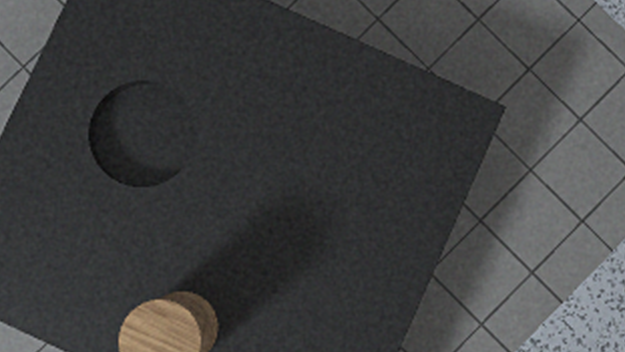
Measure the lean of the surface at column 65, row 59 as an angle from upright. 90°
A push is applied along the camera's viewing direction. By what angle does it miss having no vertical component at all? 86°
